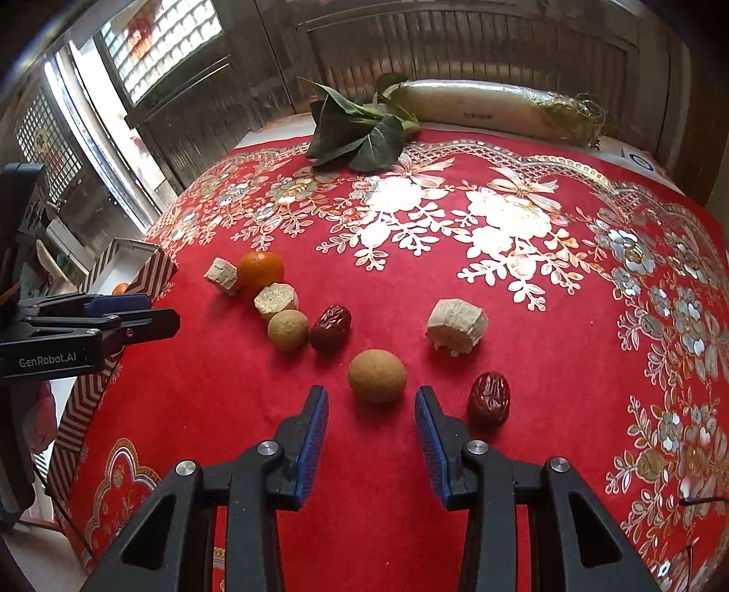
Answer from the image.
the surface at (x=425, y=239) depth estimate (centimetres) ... 19.2
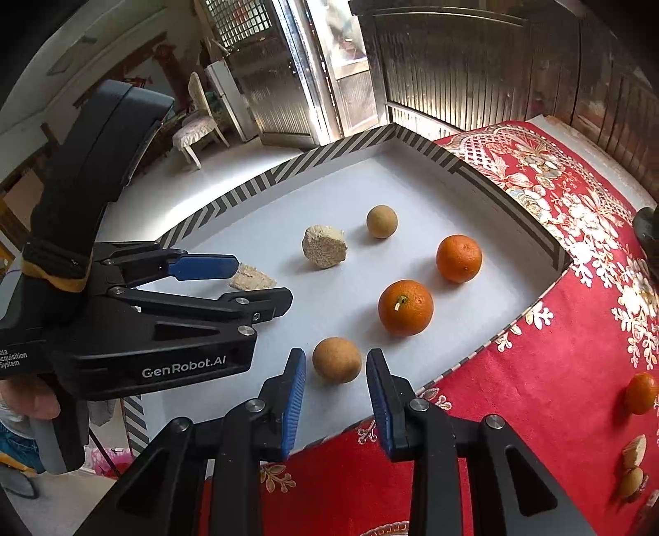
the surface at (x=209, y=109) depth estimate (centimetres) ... 194.9
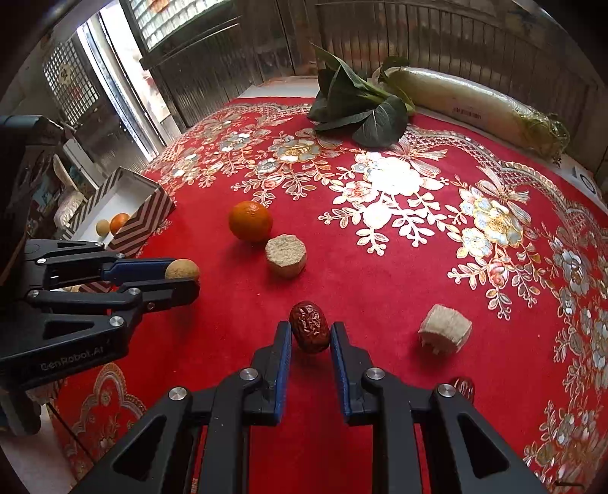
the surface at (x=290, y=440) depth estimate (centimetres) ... 11.1
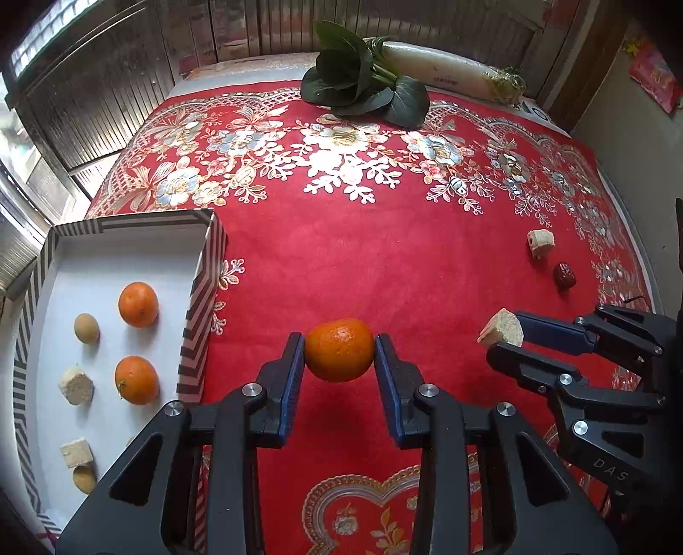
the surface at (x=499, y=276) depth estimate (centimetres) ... 19.2
